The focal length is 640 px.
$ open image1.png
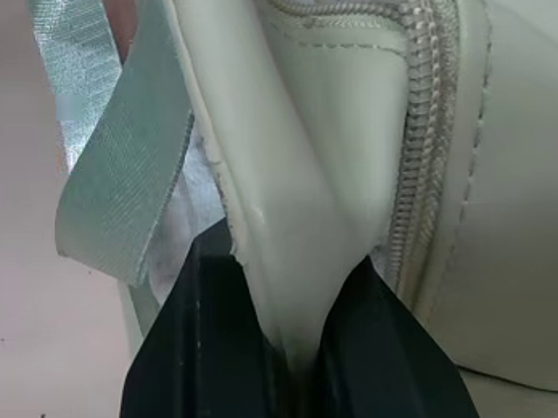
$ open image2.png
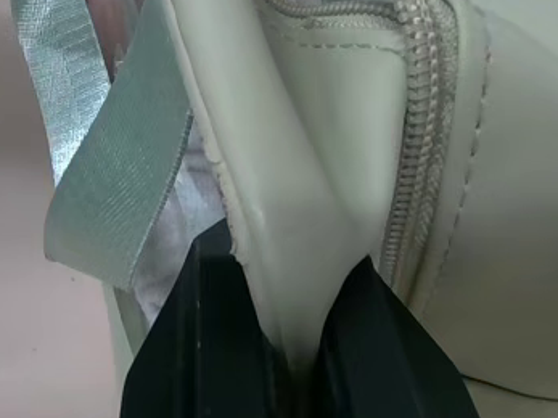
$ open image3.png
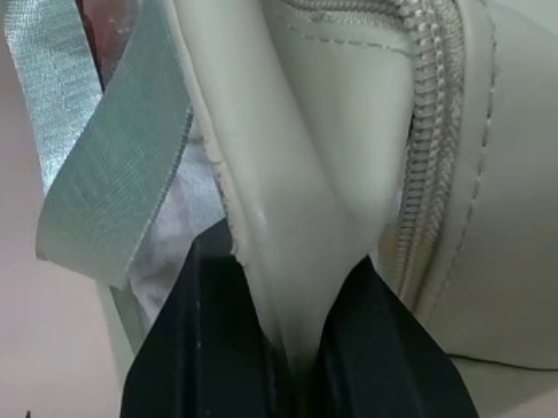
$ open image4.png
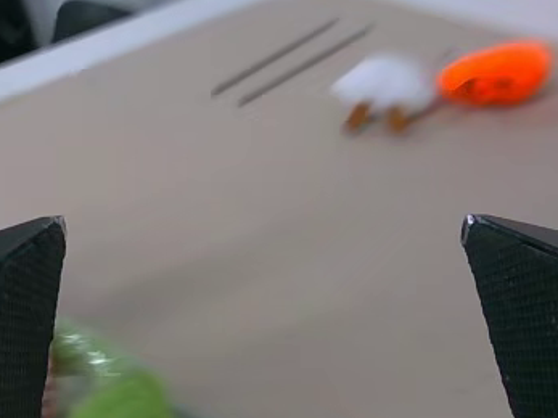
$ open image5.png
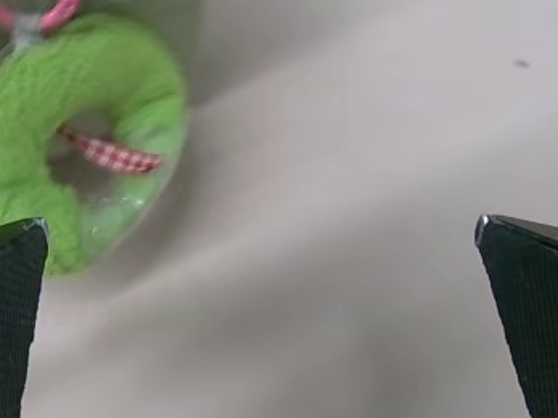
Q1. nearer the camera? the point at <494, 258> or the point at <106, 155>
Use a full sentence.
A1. Of the point at <494, 258> and the point at <106, 155>, the one in front from the camera's view is the point at <494, 258>.

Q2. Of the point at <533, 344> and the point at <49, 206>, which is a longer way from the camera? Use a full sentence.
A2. Of the point at <533, 344> and the point at <49, 206>, the camera is farther from the point at <49, 206>.

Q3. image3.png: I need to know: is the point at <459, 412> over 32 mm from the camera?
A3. yes

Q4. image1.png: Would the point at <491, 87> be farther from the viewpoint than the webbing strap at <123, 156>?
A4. no

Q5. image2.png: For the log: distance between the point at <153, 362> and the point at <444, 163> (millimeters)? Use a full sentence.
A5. The point at <444, 163> lies at a distance from the point at <153, 362> of about 44 mm.

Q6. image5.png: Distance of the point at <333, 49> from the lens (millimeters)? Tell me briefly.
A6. The depth of the point at <333, 49> is 248 mm.

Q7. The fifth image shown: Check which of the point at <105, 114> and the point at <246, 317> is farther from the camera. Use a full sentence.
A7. Measured from the camera, the farther of the point at <105, 114> and the point at <246, 317> is the point at <246, 317>.

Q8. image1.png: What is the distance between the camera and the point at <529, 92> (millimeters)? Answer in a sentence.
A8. The distance between the camera and the point at <529, 92> comes out to 85 mm.

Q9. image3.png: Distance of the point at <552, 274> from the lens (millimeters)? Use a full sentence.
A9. Measured from the camera, the point at <552, 274> is 97 mm away.

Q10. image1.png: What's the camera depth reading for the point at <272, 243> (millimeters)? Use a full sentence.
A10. The camera is separated from the point at <272, 243> by 63 mm.

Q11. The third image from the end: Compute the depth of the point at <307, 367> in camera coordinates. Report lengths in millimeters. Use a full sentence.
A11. The camera is separated from the point at <307, 367> by 69 mm.

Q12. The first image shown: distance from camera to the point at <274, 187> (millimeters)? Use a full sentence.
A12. In camera coordinates, the point at <274, 187> has a depth of 64 mm.

